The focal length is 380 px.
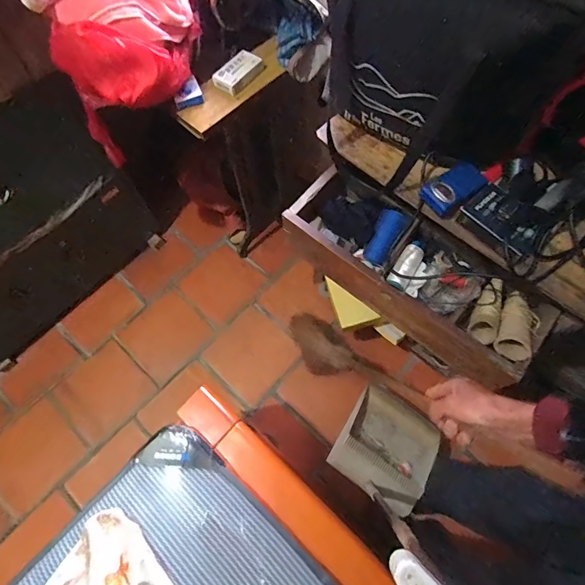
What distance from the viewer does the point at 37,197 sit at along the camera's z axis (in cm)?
133.1

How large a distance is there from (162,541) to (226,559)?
0.125m

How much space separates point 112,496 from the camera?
759 mm

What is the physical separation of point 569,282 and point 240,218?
1.235m

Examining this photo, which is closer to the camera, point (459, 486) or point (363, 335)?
point (459, 486)

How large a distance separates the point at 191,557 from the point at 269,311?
92.7 cm

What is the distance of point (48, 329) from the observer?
1.599 metres

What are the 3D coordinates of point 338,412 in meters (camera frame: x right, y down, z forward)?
(0.161, 0.422, 1.338)

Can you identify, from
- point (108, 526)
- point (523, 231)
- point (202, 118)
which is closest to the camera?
point (523, 231)

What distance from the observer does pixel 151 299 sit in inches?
61.97

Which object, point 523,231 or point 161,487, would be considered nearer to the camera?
point 523,231

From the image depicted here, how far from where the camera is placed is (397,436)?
1.118m

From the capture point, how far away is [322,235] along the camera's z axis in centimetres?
75.7

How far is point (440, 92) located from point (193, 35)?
2.249ft

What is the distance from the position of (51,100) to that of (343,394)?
1.371 m

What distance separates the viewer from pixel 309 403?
136.3cm

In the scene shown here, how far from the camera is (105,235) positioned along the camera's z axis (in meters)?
1.530

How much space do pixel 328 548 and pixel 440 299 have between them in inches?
20.52

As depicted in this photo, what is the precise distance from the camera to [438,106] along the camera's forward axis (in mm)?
603

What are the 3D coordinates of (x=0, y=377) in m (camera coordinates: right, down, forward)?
(-1.121, 0.326, 1.465)

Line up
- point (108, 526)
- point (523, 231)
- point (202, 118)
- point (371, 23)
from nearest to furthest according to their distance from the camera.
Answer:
point (371, 23)
point (523, 231)
point (108, 526)
point (202, 118)

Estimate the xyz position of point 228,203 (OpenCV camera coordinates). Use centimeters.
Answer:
(-26.6, -37.1, 159.2)

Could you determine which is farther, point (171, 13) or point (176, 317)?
point (176, 317)
